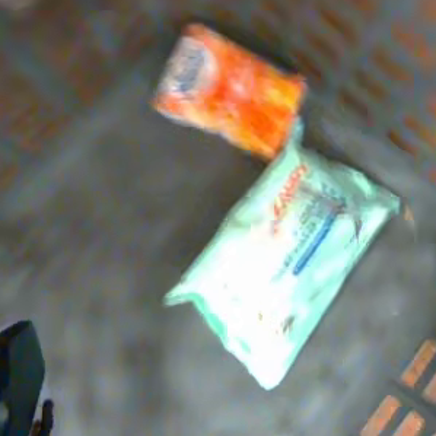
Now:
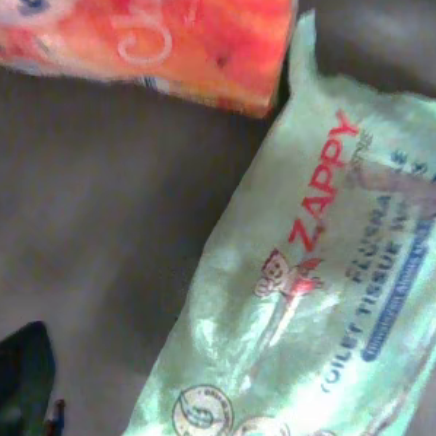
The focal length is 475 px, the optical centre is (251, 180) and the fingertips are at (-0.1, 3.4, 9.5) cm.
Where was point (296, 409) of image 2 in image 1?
[256, 293]
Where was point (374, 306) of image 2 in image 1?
[300, 249]
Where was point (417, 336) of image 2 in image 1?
[320, 272]
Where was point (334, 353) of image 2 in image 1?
[279, 268]
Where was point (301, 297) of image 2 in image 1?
[269, 237]
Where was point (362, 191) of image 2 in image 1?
[305, 195]
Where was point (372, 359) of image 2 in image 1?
[296, 275]
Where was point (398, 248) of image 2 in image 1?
[316, 224]
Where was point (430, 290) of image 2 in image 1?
[330, 253]
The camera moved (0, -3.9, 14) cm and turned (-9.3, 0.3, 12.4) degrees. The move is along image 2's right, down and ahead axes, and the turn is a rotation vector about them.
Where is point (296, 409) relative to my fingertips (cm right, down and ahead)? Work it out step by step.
In image 1: (256, 293)
Lens distortion: small
Corrected for the turn = (256, 293) rotated by (9.3, -0.3, -12.4) degrees = (269, 211)
Shift in y = 211 - 409 = -198 px
Pixels from centre = 211 - 180 = 31 px
Depth = (focal length * move down - pixels from centre * move ahead) / shift = (475 * (-3.9) - 31 * 14) / (-198) = (-1852.5 - 434) / (-198) = -2286.5 / (-198) = 11.5 cm
Right of the camera = (x - centre x) * depth / focal length = (296 - 251) * 11.5 / 475 = 1.1 cm
Down from the camera = (y - centre y) * depth / focal length = (409 - 180) * 11.5 / 475 = 5.5 cm
From the fingertips = (right, down, depth) - fingertips = (1.1, 5.5, 11.5) - (-0.1, 3.4, 9.5) = (1.2, 2.1, 2.0) cm
Would closing now pinch that exact spot? no
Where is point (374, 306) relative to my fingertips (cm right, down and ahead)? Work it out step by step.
In image 1: (300, 249)
Lens distortion: small
Corrected for the turn = (300, 249) rotated by (9.3, -0.3, -12.4) degrees = (302, 160)
Shift in y = 160 - 306 = -146 px
Pixels from centre = 160 - 180 = -20 px
Depth = (focal length * move down - pixels from centre * move ahead) / shift = (475 * (-3.9) - (-20) * 14) / (-146) = (-1852.5 - (-280)) / (-146) = -1572.5 / (-146) = 10.8 cm
Right of the camera = (x - centre x) * depth / focal length = (374 - 251) * 10.8 / 475 = 2.8 cm
Down from the camera = (y - centre y) * depth / focal length = (306 - 180) * 10.8 / 475 = 2.9 cm
From the fingertips = (right, down, depth) - fingertips = (2.8, 2.9, 10.8) - (-0.1, 3.4, 9.5) = (2.9, -0.5, 1.3) cm
Would closing now pinch that exact spot? maybe
